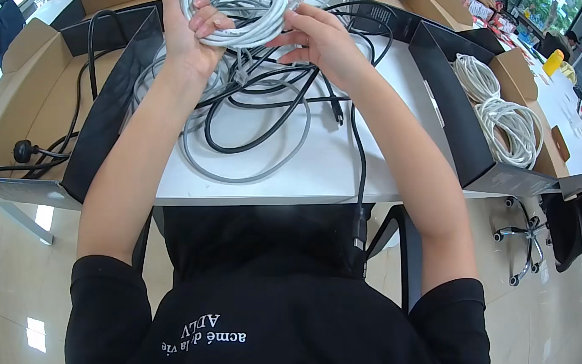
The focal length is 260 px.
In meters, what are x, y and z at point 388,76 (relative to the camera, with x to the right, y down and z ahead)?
(0.176, -0.187, 0.412)

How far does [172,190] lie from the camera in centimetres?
26.6

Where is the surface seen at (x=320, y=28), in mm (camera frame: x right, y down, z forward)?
(32, -155, 230)

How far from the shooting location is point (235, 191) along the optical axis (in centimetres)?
28.0

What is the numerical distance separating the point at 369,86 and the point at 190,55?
186 millimetres

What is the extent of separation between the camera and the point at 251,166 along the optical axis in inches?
11.60

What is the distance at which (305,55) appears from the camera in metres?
0.295

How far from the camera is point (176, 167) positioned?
278 mm

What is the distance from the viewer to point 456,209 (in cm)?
25.0

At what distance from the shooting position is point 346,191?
11.79 inches

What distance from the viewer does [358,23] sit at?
46.1 centimetres

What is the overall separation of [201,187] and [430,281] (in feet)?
0.932

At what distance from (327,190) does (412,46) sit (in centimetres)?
42.2

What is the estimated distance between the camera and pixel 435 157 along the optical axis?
0.252m

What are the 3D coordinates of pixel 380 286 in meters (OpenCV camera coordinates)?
(0.387, 0.437, 0.995)
